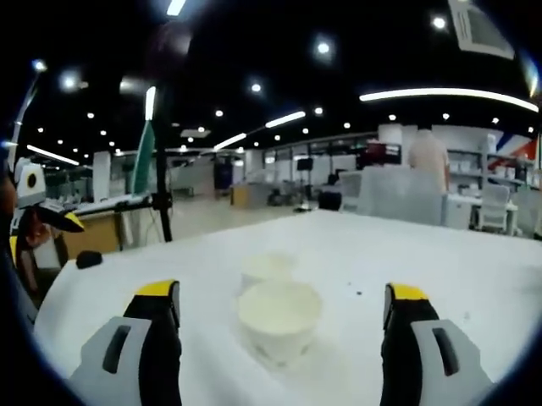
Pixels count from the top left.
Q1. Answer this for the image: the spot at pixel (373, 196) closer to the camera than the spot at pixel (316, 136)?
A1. Yep

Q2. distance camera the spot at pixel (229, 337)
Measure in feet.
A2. About 0.6ft

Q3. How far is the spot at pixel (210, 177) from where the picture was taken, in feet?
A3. About 19.1ft

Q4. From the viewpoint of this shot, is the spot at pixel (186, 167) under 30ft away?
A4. Yep

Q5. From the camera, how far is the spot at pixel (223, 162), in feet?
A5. About 18.9ft

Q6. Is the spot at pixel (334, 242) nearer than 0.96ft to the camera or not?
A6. Nope

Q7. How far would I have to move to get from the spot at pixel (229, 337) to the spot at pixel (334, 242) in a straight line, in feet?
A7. About 1.3ft

